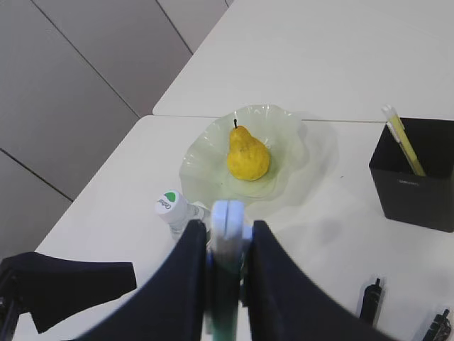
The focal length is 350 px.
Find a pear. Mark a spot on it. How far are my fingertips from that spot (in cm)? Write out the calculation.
Where the fingertips would meet: pixel (224, 230), depth ≈ 12.1 cm
Pear: pixel (248, 159), depth ≈ 53.8 cm
Ahead = object depth - fingertip depth = 53.8 - 12.1 = 41.7 cm
Right of the fingertips ≈ 3.3 cm
Down from the fingertips ≈ -2.1 cm
Straight-line distance = sqrt(ahead^2 + right^2 + down^2) = sqrt(41.7^2 + 3.3^2 + (-2.1)^2) = 41.9 cm
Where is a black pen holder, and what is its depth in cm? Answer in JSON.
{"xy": [413, 199], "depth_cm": 36.9}
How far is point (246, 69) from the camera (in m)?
0.830
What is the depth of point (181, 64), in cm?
165.0
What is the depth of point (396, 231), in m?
0.415
